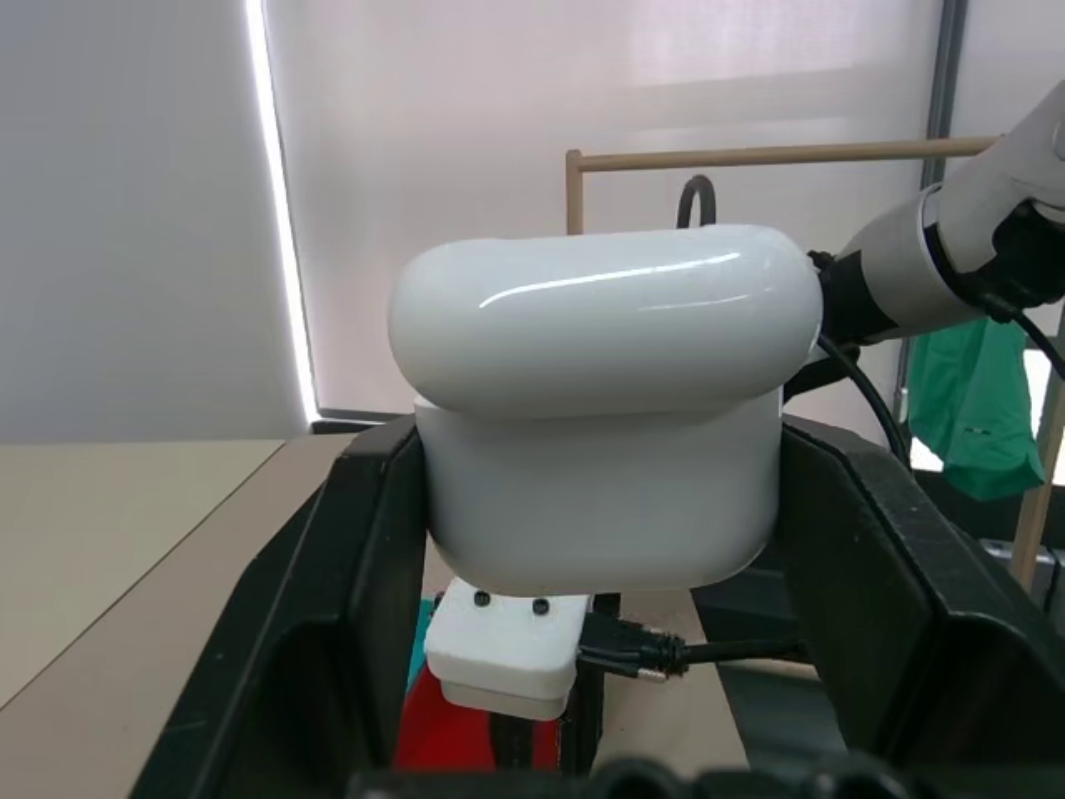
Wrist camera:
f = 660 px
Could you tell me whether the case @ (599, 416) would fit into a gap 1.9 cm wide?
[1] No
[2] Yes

1

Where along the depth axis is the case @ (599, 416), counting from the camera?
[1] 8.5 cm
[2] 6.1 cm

1

